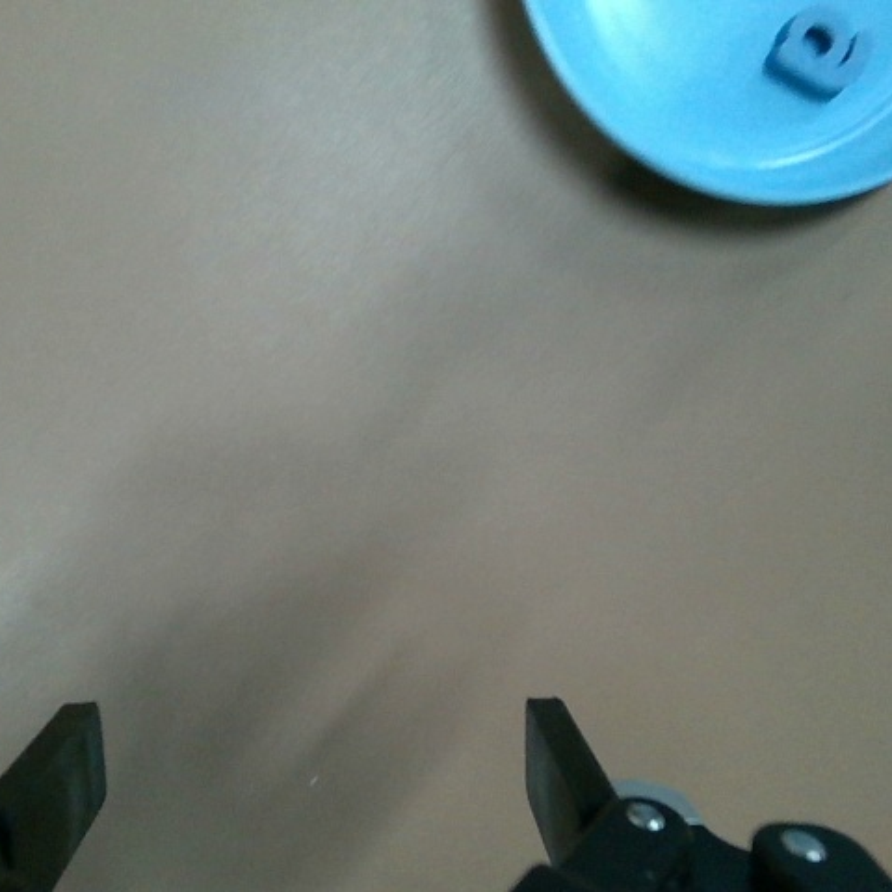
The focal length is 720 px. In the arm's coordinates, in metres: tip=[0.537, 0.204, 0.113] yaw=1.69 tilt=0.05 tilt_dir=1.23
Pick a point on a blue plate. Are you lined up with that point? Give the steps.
Blue plate: at (757, 101)
Going straight down, the gripper lands at: (318, 562)
Error right in the image ≈ 0.165 m
Error up in the image ≈ 0.171 m
Image right, in the arm's axes = (cos(yaw), sin(yaw)) = (cos(1.69), sin(1.69)) = (-0.119, 0.993)
Image up, in the arm's axes = (-sin(yaw), cos(yaw)) = (-0.993, -0.119)
Move = error right × image right + error up × image up = 0.165 × (-0.119, 0.993) + 0.171 × (-0.993, -0.119) = (-0.189, 0.143) m
Goal = tip + move = (0.537, 0.204) + (-0.189, 0.143) = (0.348, 0.347) m
Distance to move = √((-0.189)² + 0.143²) = 0.237 m
Lined up (within 0.02 m)? 0.237 ≥ 0.02, so no
